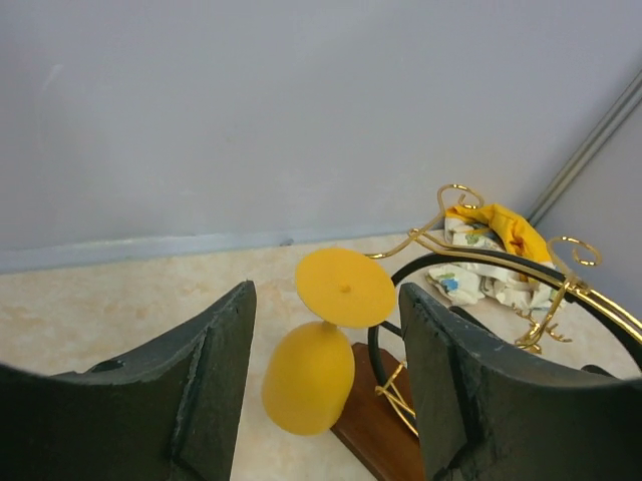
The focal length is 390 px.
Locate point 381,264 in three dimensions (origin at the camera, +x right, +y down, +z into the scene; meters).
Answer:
(0.097, 0.040, 0.689)

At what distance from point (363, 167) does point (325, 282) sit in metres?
0.401

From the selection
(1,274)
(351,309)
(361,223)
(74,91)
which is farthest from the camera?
(361,223)

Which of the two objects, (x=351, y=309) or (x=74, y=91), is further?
(x=74, y=91)

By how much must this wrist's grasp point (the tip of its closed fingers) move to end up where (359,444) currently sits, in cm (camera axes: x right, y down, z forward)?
(3.7, 21.0, 29.0)

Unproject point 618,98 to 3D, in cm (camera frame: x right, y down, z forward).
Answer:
(58.2, -28.4, 77.2)

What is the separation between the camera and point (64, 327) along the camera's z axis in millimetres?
456

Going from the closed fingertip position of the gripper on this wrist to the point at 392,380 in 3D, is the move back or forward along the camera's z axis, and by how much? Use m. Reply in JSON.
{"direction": "forward", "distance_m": 0.321}

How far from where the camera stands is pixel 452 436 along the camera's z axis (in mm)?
86

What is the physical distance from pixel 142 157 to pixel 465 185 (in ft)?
1.966

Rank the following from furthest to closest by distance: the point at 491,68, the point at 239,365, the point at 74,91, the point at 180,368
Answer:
1. the point at 491,68
2. the point at 74,91
3. the point at 239,365
4. the point at 180,368

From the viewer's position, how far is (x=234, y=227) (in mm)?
631

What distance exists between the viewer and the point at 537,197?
3.107 ft

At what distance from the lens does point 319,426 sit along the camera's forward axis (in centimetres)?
35.9

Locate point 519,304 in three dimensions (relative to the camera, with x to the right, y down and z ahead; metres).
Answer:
(0.331, 0.108, 0.668)

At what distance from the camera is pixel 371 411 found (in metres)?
0.467

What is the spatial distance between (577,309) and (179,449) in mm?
852

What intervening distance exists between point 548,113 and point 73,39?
0.754m

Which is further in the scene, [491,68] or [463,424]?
[491,68]

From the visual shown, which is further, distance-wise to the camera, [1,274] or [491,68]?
[491,68]

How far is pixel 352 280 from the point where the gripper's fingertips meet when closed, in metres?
0.141

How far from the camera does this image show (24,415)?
0.042 meters

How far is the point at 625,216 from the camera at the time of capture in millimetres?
799

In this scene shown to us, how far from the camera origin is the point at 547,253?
0.687 m

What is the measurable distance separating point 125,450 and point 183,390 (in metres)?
0.017

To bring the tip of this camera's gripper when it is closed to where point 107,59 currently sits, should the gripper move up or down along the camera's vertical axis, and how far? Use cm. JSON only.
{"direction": "up", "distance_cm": 20.4}

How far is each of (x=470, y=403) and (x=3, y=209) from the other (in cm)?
57.2
